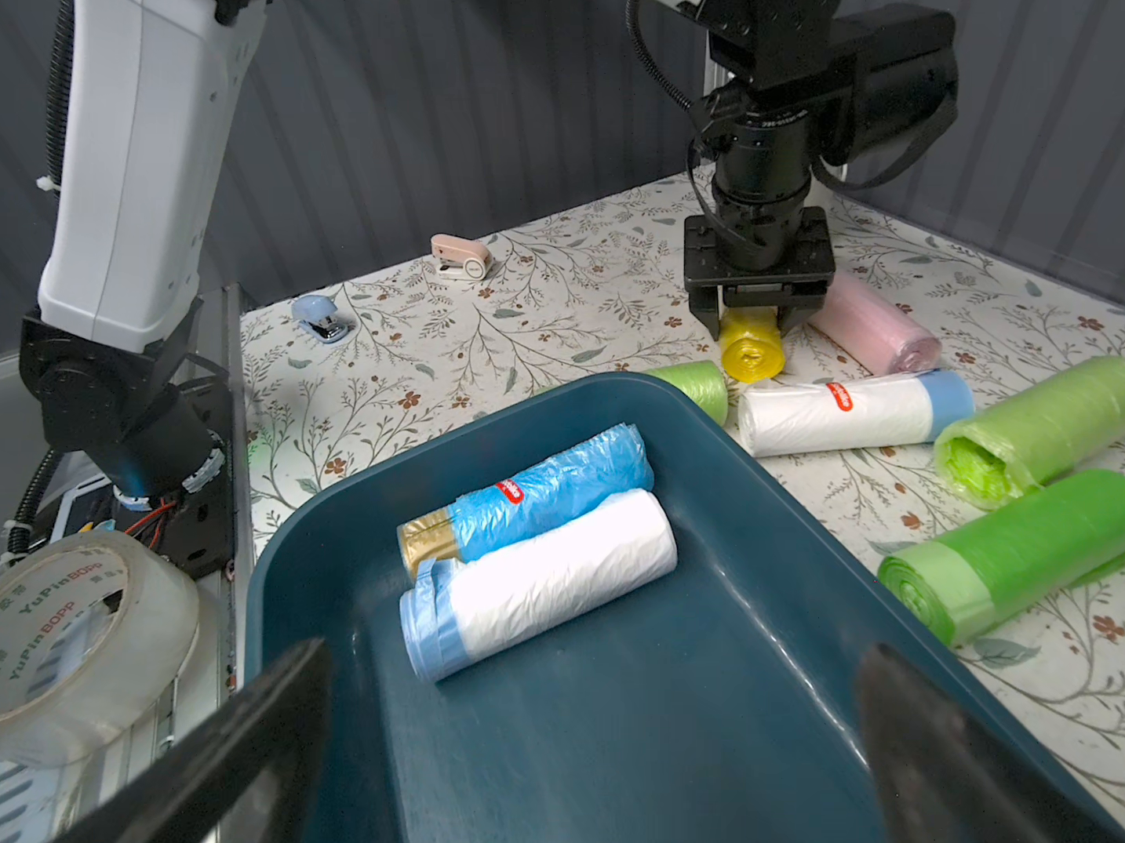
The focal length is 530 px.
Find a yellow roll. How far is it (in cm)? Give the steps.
Location: (753, 342)
Edge pixels: (720, 349), (782, 340)
Span in the image = sqrt((782 - 720)^2 + (349 - 340)^2) = 63 px
True span ≈ 4.7 cm
Depth = focal length * true span / span in the image = 530 * 4.7 / 63 = 39.5 cm
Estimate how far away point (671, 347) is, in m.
0.484
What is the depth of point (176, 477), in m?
0.379
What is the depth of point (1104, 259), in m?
0.496
